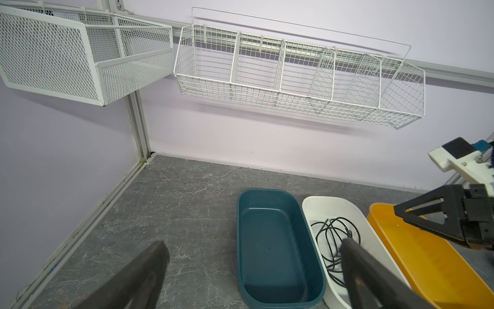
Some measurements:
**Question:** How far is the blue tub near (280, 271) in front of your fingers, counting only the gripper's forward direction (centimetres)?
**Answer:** 16.6 centimetres

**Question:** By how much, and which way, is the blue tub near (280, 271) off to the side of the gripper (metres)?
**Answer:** right by 0.068 metres

